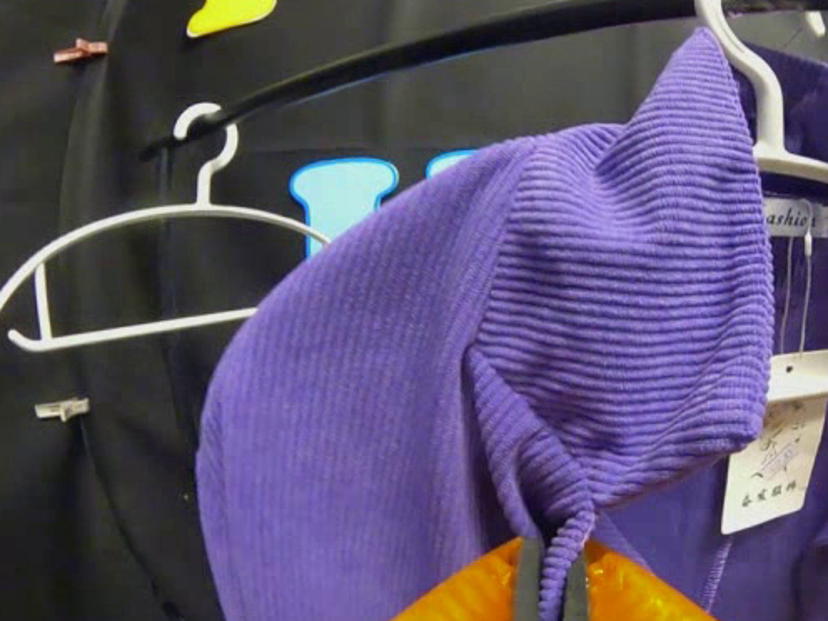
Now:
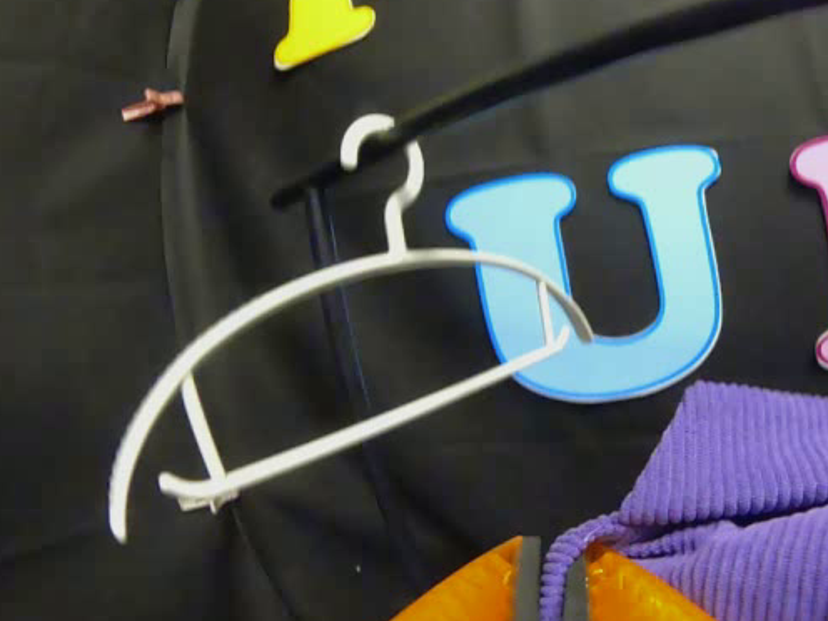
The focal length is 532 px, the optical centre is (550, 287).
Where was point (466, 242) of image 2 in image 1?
[295, 206]
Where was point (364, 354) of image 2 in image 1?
[204, 295]
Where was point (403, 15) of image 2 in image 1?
[298, 5]
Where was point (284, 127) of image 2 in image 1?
[179, 89]
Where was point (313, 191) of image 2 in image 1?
[164, 151]
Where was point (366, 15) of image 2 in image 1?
[269, 0]
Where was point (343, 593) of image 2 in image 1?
[168, 517]
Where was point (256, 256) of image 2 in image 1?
[136, 198]
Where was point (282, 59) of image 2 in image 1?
[193, 28]
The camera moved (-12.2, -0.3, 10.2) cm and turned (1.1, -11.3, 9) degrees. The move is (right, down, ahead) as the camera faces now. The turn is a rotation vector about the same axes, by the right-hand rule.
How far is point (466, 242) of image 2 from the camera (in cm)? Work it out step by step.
In image 1: (295, 206)
Lens distortion: too large to triangulate
Depth by eye ≈ 62.6 cm
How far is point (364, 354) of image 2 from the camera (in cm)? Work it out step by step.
In image 1: (204, 295)
Lens distortion: too large to triangulate
Depth by eye ≈ 66.4 cm
